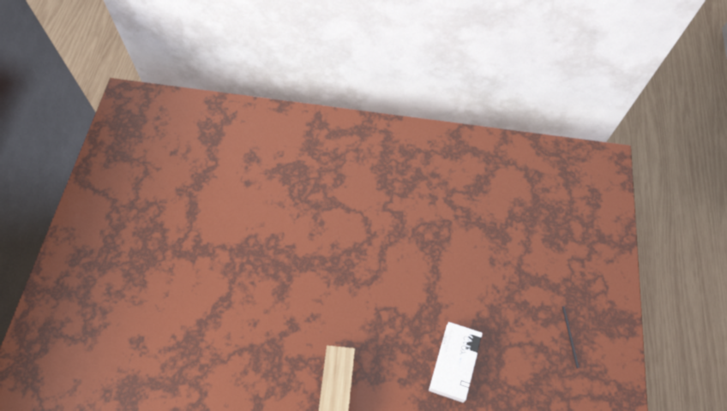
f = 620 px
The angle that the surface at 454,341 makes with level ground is 0 degrees.
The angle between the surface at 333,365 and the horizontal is 0 degrees.
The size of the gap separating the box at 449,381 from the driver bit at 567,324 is 4.6 inches.
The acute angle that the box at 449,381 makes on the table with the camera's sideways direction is 72 degrees.
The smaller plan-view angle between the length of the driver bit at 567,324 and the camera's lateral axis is 85 degrees.
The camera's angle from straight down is 27 degrees.
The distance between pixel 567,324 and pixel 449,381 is 7.2 inches.
